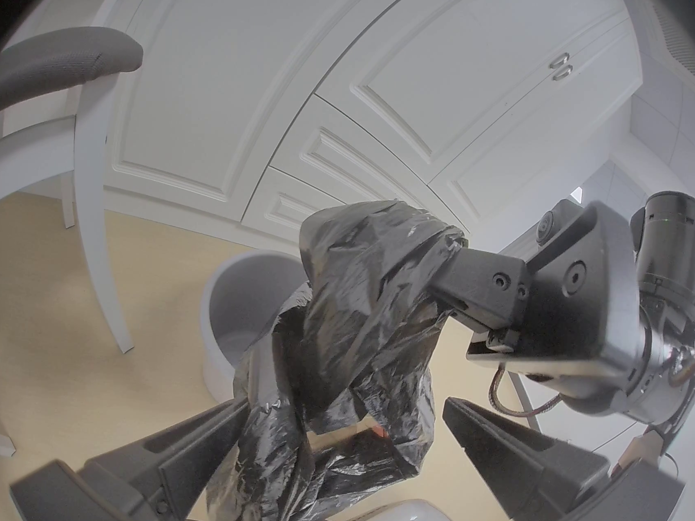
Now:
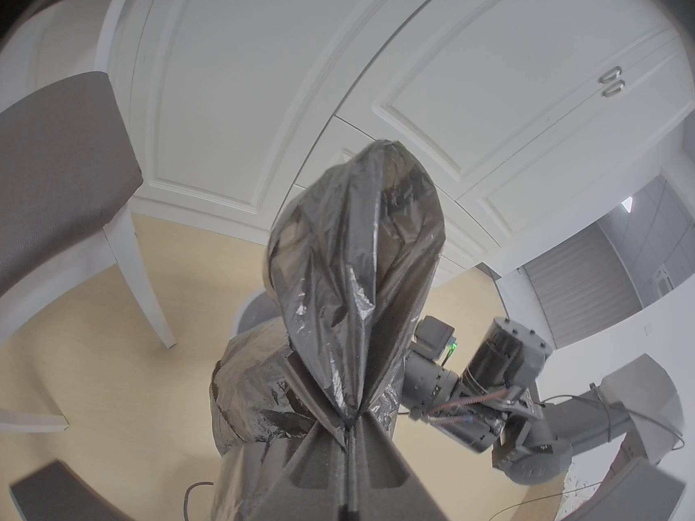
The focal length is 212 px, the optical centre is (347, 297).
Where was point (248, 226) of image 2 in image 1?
[215, 217]
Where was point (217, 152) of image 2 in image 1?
[190, 129]
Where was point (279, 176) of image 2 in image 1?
[253, 157]
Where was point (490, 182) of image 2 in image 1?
[458, 165]
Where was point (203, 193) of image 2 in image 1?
[169, 178]
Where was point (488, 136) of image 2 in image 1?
[454, 119]
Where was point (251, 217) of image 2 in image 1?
[219, 206]
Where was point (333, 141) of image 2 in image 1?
[310, 119]
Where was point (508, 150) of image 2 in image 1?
[473, 133]
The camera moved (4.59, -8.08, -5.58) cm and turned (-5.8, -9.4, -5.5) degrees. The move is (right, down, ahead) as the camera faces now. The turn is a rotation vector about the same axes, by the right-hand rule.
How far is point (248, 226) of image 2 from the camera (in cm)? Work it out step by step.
In image 1: (215, 217)
Lens distortion: too large to triangulate
Depth by eye ≈ 55.9 cm
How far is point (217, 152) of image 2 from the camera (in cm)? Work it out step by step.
In image 1: (190, 129)
Lens distortion: too large to triangulate
Depth by eye ≈ 34.9 cm
